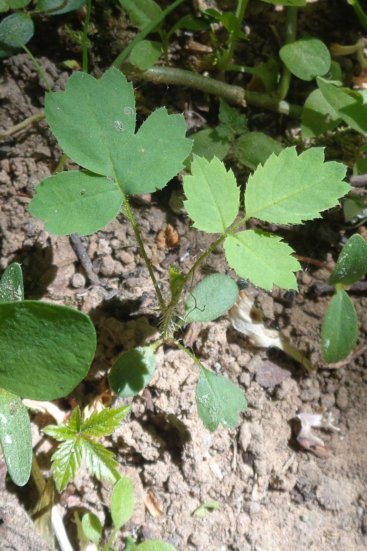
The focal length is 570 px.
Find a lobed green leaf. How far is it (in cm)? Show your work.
Position in the image: (294, 187)
Opposite edges: (244, 202), (346, 170)
Size in the image = √((346 - 244)² + (202 - 170)²) = 107 px
Real size ≈ 2.2 cm
Distance = focal length · real size / size in the image = 570 · 2.2 / 107 = 11.7 cm
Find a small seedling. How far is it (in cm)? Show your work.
Position in the image: (205, 187)
Opposite edges: (67, 82), (244, 410)
Size in the image = √((244 - 67)² + (410 - 82)²) = 373 px
Real size ≈ 7.6 cm
Distance = focal length · real size / size in the image = 570 · 7.6 / 373 = 11.6 cm
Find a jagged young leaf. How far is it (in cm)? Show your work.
Position in the image: (114, 135)
Opposite edges: (48, 93), (178, 171)
Size in the image = √((178 - 48)² + (171 - 93)²) = 152 px
Real size ≈ 3.1 cm
Distance = focal length · real size / size in the image = 570 · 3.1 / 152 = 11.6 cm
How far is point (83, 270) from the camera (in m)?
0.143
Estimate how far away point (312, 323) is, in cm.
14.6
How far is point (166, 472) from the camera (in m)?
0.134
